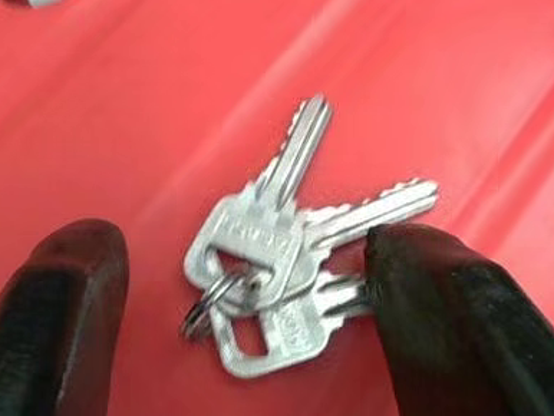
Q1. farther from camera: the point at (438, 344) or the point at (336, 104)?
A1. The point at (336, 104).

Q2. If I'm looking through this camera, how far away is the point at (480, 66) in centimeters?
A2. 12.1 cm.

Q3. What depth would a depth sensor at the camera report for the point at (348, 227) in centimeters?
A3. 10.7 cm.

Q4. What is the distance between the camera and the point at (185, 102) in centimeters?
A4. 11.9 cm.

